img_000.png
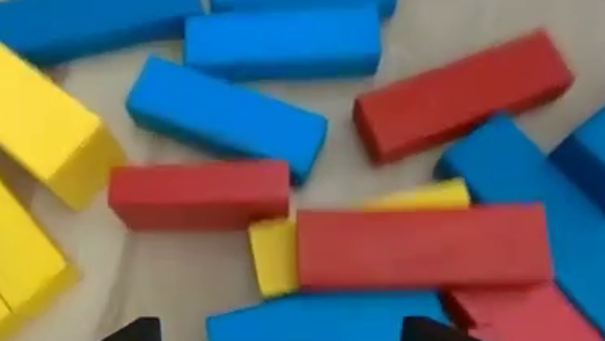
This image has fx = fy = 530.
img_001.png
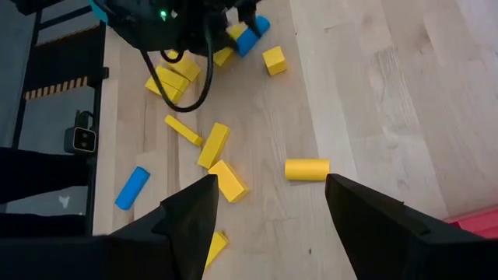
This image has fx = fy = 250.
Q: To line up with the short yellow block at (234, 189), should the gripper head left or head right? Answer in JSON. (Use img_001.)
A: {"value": "left"}
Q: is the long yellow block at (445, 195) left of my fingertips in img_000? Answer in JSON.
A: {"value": false}
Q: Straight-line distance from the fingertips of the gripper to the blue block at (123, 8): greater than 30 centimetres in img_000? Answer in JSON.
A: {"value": false}
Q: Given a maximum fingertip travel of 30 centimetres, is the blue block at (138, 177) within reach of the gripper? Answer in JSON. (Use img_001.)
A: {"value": false}
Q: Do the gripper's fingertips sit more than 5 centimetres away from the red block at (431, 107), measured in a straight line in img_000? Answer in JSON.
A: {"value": true}
